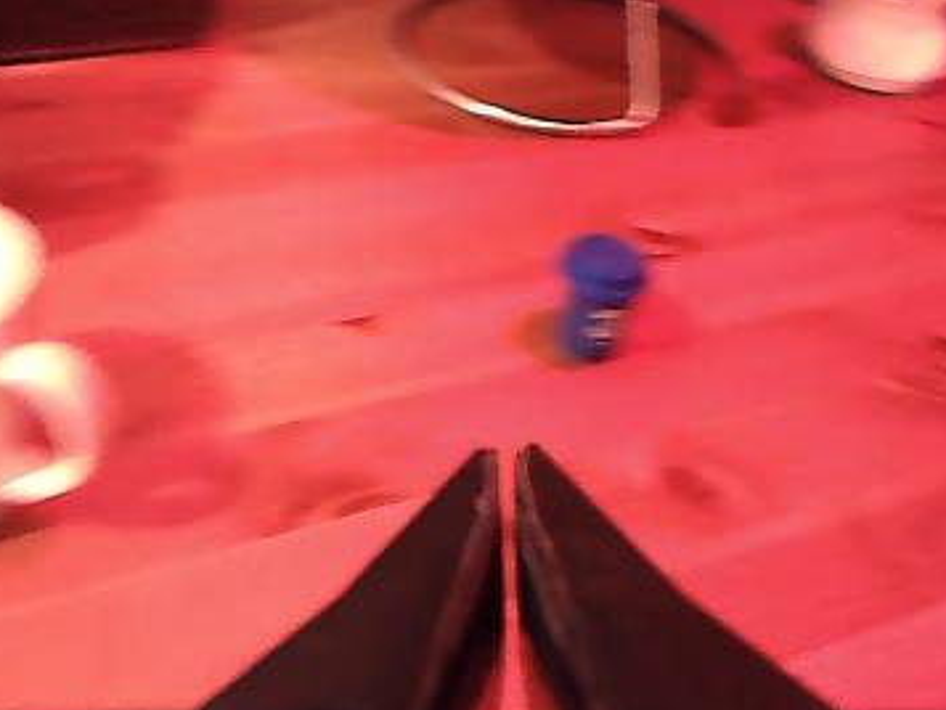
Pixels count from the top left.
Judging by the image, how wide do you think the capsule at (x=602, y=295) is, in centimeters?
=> Best guess: 2.4 cm.
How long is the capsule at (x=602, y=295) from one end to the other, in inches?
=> Best guess, 1.9 in.
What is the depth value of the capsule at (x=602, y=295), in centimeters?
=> Close to 42.9 cm.
